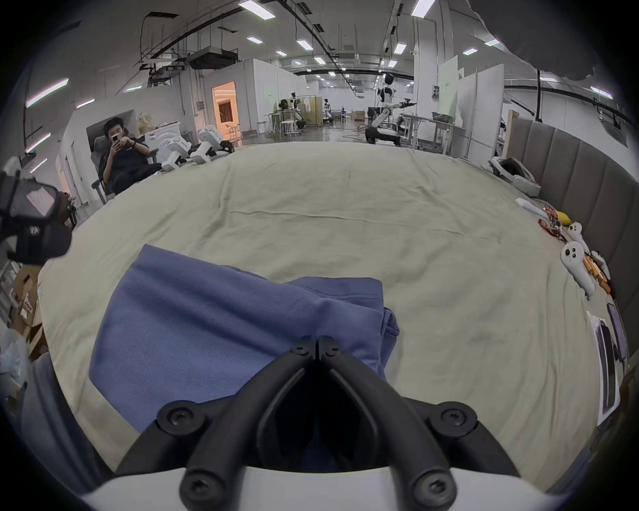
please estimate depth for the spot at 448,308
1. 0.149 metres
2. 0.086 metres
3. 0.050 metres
1
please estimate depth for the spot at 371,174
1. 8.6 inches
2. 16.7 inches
2
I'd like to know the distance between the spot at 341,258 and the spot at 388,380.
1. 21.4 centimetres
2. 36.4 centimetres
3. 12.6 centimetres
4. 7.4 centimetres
3
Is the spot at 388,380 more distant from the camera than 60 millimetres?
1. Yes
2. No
1
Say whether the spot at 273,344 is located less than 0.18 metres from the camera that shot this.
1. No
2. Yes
2
